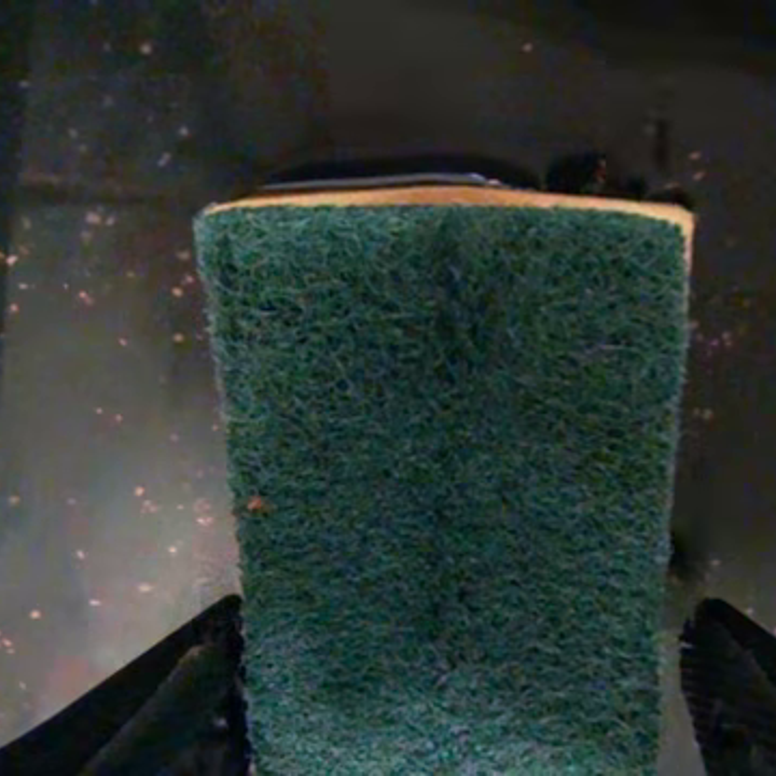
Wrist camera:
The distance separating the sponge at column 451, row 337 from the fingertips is 0.045m.
